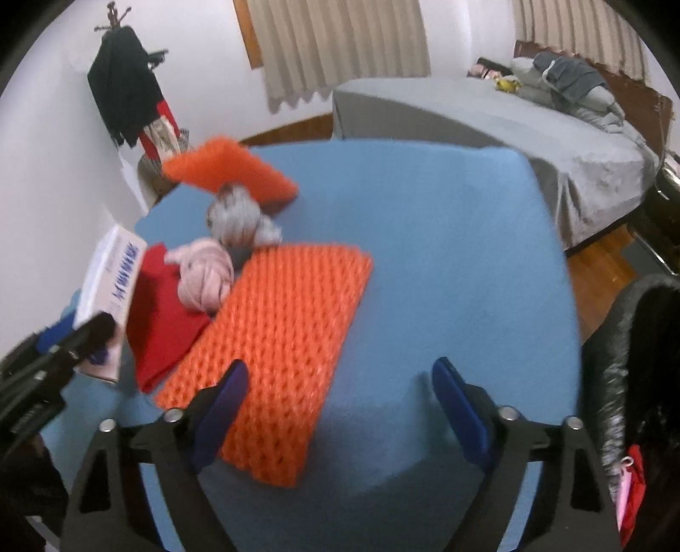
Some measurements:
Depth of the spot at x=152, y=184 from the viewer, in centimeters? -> 143.4
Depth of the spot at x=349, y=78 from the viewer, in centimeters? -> 178.3
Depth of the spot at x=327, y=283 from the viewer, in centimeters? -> 15.5
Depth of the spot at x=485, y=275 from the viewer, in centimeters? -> 15.9
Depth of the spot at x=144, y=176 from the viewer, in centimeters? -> 133.5
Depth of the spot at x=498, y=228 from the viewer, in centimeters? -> 18.7
